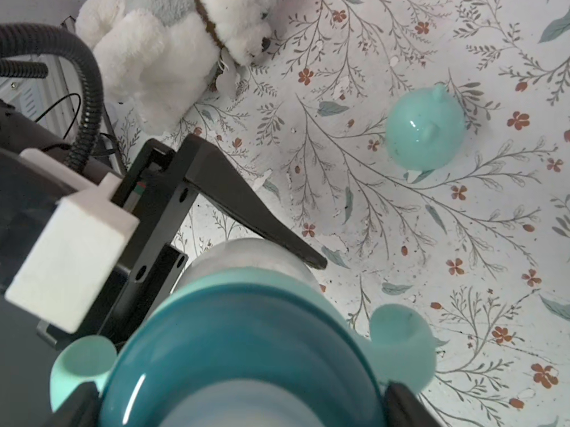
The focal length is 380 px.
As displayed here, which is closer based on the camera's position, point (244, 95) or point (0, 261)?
point (0, 261)

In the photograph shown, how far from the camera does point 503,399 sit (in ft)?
1.08

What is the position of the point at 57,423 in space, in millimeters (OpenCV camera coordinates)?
(-47, 40, 75)

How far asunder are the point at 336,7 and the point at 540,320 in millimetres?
349

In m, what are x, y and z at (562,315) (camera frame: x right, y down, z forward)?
(0.213, 0.073, 0.330)

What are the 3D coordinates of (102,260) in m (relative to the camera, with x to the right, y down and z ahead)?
(-0.050, 0.012, 0.100)

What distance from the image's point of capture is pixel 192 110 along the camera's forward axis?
463mm

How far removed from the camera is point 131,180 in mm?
169

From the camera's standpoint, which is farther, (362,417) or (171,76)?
(171,76)

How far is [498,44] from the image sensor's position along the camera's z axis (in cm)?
38.4

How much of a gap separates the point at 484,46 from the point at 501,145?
9.7 centimetres

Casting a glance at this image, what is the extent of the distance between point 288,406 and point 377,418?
2.2 centimetres

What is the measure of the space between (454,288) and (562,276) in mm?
78

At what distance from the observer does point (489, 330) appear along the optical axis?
34.1cm

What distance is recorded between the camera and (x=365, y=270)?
1.230 feet

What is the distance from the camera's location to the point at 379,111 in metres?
0.40

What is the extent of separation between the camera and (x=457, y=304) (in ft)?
1.15

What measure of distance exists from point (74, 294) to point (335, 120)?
0.35 meters

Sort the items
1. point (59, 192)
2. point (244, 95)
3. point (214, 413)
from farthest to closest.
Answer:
point (244, 95)
point (59, 192)
point (214, 413)

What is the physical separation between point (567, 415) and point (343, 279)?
0.18m

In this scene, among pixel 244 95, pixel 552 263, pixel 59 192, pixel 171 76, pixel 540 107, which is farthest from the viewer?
pixel 244 95

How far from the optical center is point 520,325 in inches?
13.23

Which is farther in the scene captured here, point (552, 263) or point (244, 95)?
point (244, 95)
